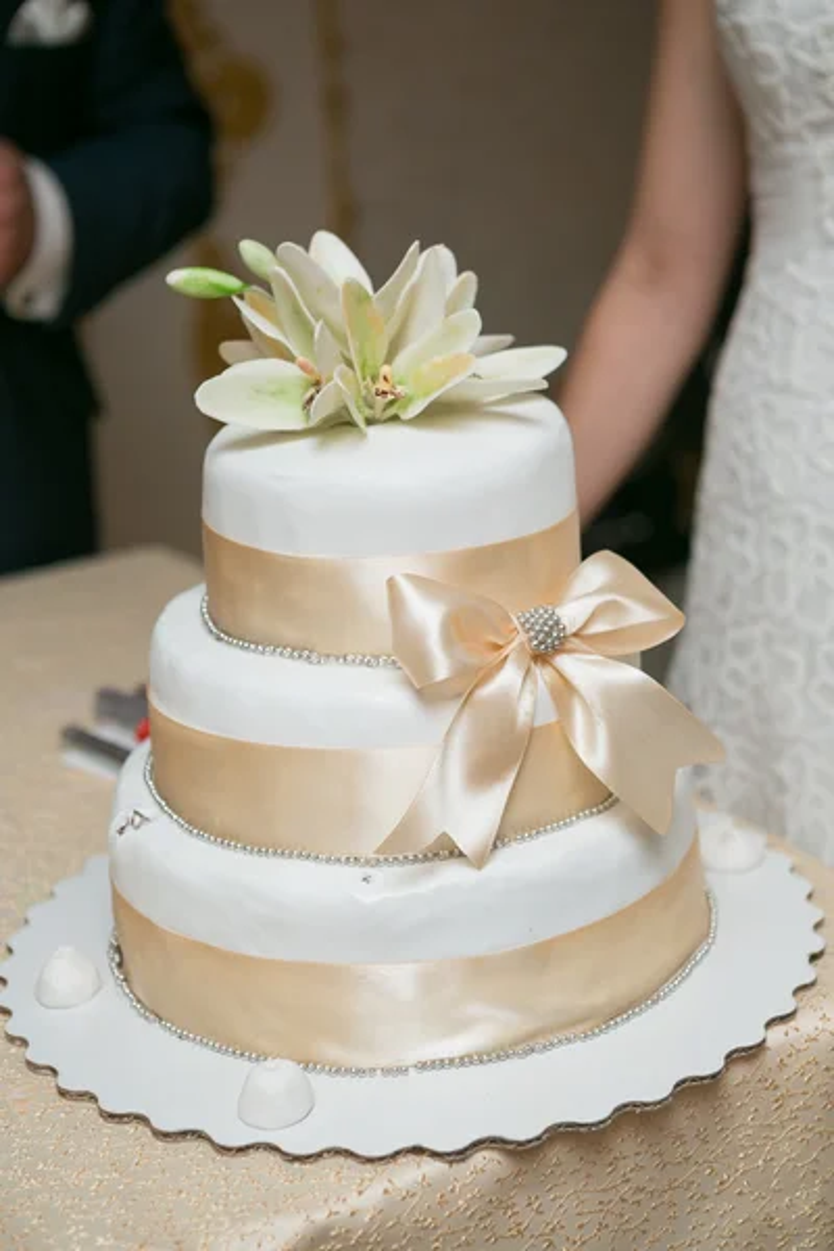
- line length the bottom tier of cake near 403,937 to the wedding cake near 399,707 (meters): 0.11
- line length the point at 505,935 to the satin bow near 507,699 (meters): 0.12
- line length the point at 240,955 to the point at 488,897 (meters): 0.13
